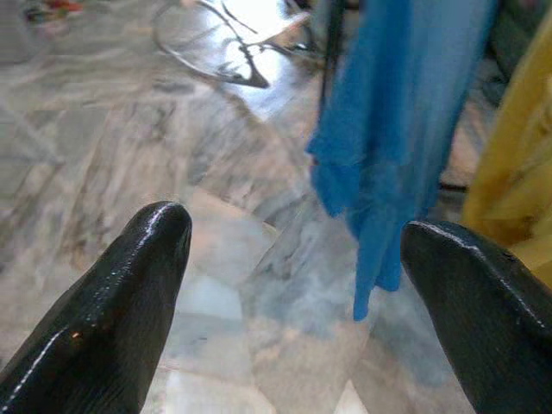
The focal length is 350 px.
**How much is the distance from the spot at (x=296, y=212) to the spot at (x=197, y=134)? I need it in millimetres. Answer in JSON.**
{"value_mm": 478}

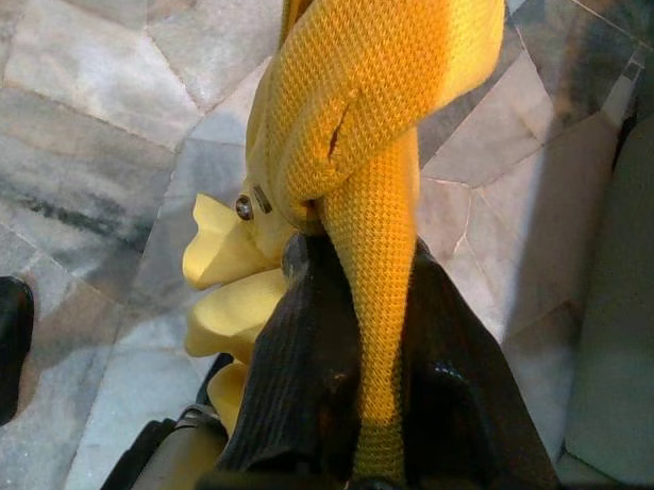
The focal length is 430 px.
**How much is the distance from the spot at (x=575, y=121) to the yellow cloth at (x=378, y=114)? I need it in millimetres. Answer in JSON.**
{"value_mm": 924}

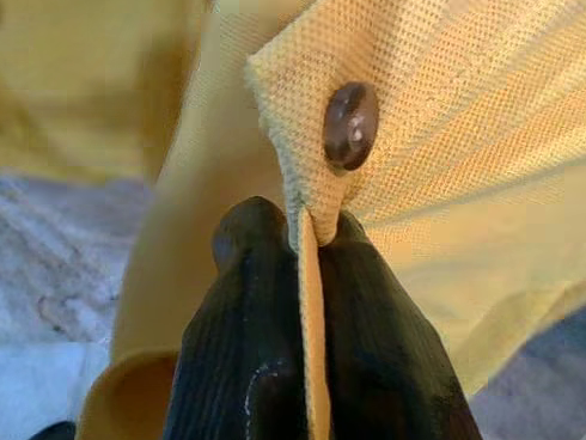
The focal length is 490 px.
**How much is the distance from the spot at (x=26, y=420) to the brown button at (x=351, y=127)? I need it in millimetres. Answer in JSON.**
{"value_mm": 833}

